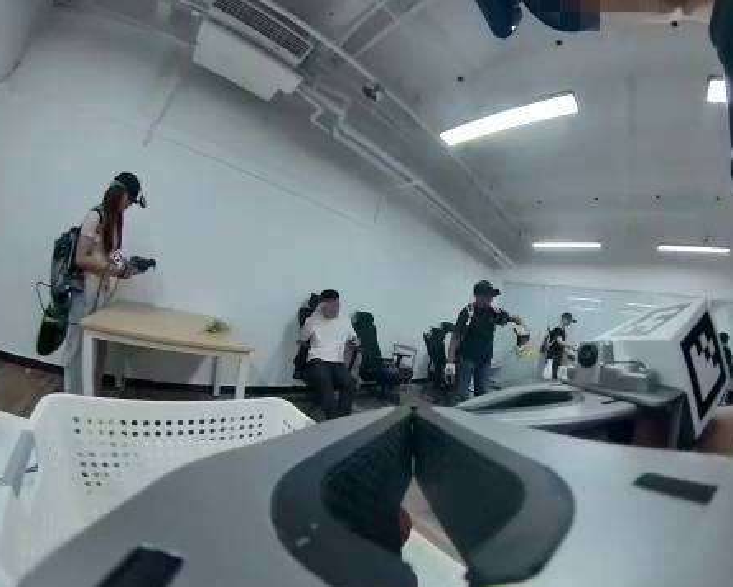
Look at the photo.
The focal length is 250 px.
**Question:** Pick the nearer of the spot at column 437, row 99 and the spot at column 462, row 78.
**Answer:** spot at column 462, row 78

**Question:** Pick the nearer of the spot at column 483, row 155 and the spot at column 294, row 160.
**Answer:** spot at column 294, row 160

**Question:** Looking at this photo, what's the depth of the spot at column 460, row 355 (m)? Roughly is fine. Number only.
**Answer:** 2.4

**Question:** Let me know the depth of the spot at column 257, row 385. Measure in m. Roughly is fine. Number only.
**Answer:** 2.5

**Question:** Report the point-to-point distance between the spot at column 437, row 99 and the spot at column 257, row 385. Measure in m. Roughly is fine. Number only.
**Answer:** 3.8

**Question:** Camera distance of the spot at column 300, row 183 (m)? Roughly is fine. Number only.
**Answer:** 2.6

